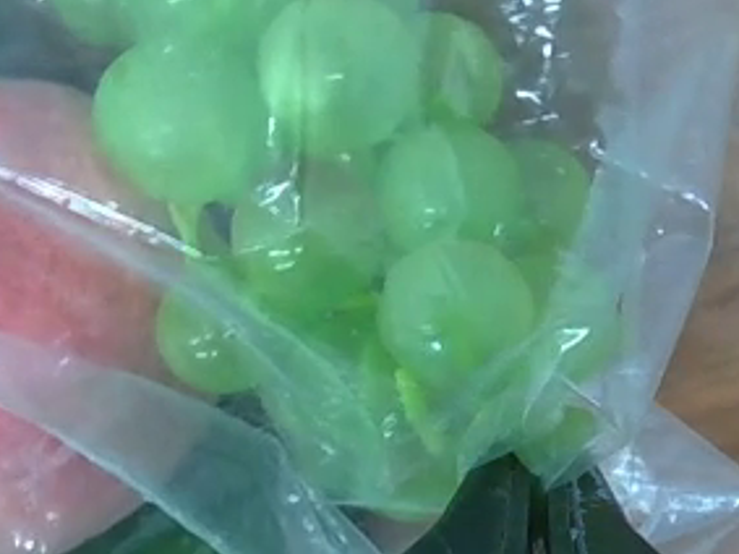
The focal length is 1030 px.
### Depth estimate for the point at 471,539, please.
Estimated at 102 mm.

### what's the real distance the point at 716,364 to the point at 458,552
Best guess: 109 mm.

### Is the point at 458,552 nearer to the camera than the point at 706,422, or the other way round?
The point at 458,552 is the nearer one.

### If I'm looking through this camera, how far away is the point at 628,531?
Around 102 mm.

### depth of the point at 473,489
119 mm, roughly.

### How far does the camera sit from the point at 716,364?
I'd estimate 190 mm.

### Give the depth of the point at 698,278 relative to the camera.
About 183 mm.

